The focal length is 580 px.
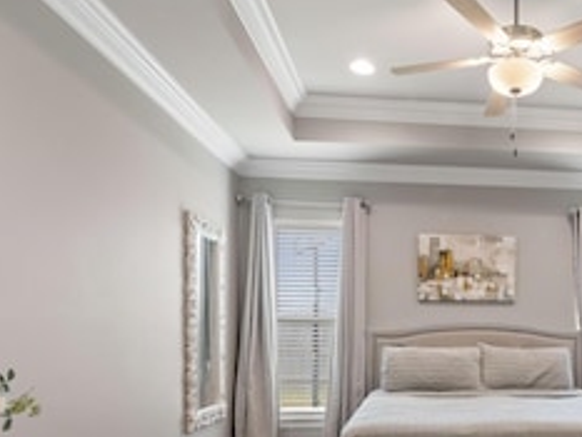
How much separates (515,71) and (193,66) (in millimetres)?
1757

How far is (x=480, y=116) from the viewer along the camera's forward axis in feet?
14.1

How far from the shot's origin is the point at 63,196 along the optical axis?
113 inches

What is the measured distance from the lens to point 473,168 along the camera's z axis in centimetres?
478

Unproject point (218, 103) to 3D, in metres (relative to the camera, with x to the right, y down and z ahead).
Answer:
(-0.34, -0.65, 4.08)

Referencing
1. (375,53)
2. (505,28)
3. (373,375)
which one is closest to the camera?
(505,28)

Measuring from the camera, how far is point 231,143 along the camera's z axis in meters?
4.79

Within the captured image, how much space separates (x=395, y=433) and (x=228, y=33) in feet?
6.83

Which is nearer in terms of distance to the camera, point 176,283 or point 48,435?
point 48,435

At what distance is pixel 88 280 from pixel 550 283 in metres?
3.44

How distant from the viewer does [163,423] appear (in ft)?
11.9

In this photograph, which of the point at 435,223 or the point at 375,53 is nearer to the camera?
the point at 375,53

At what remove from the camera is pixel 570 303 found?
4.52 m

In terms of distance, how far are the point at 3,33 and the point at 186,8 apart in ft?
2.37

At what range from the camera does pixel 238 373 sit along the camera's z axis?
16.1ft

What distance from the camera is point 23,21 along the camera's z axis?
9.03ft

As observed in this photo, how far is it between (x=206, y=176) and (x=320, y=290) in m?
1.34

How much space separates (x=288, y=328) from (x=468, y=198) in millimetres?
1919

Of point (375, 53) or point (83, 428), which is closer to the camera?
point (83, 428)

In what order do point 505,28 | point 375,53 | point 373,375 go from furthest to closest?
point 373,375
point 375,53
point 505,28

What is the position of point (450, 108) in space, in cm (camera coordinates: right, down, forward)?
(120, -79, 431)

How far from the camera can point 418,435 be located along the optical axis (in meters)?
2.58

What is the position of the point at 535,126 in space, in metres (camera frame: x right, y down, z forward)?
(1.88, -0.72, 4.29)
